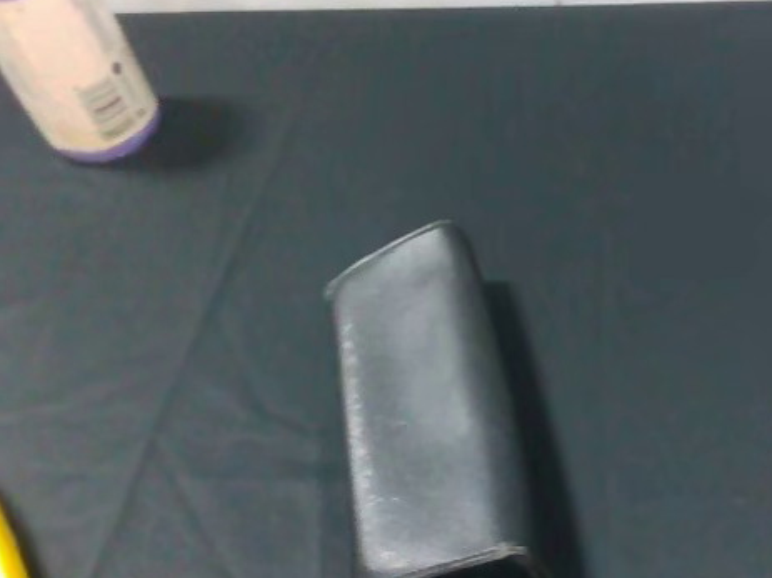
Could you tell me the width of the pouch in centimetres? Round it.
7 centimeters

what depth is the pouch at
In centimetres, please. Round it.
40 centimeters

